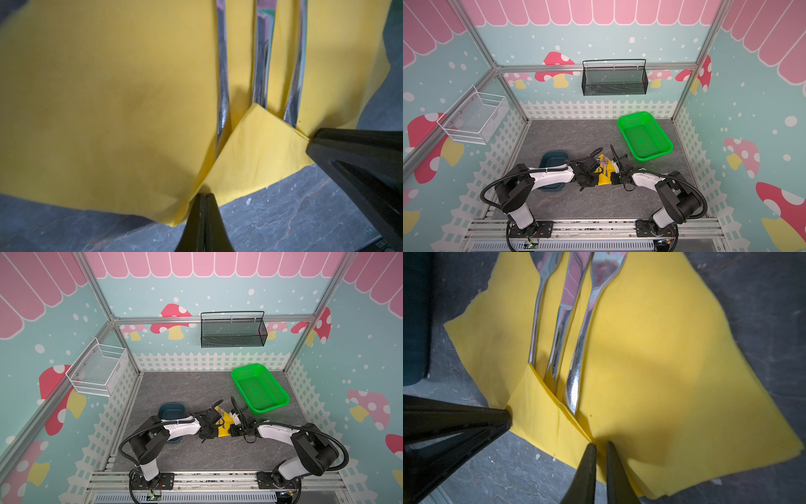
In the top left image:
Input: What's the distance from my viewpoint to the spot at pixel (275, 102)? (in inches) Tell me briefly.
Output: Estimated at 3.6 inches.
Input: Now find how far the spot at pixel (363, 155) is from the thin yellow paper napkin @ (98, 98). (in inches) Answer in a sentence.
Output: It's about 6.1 inches.
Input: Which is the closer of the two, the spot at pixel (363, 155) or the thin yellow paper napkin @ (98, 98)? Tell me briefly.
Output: Should be the thin yellow paper napkin @ (98, 98).
